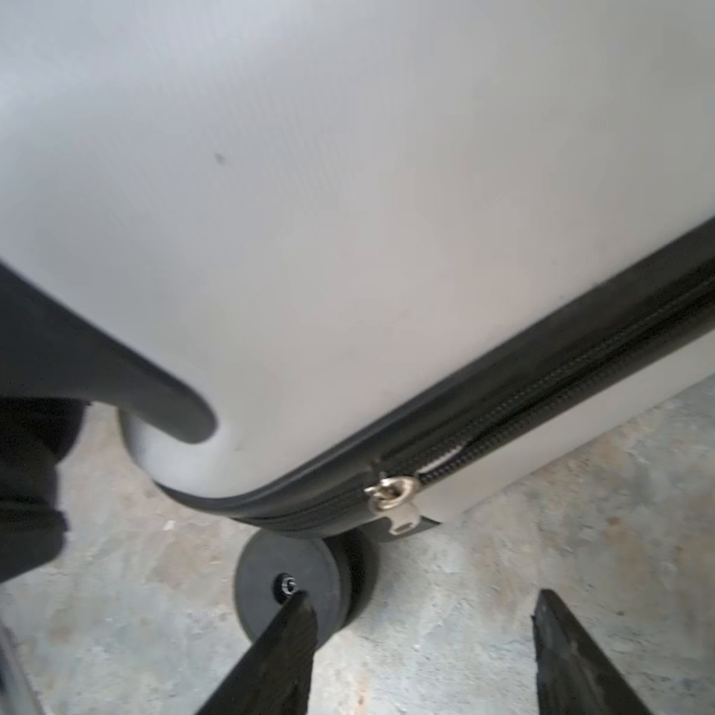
- Which side of the fingers is the wheel on, and how far over? Roughly is fine.
- 4 centimeters to the left
- Quick check: fingertips to the wheel, along the approach axis, how far? Roughly is fine.
- roughly 7 centimeters
- Guess how far the luggage is from the lens. Roughly is fine.
- roughly 6 centimeters
- Does the direction the gripper faces take it within 3.5 centimeters of the luggage?
- no
